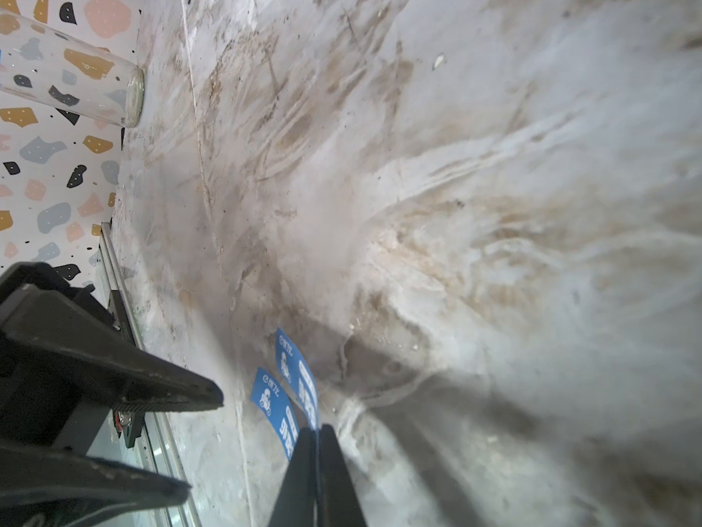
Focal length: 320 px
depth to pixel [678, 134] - 68 mm
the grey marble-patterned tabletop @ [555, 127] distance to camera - 81 mm
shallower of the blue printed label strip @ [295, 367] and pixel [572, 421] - Pixel [572, 421]
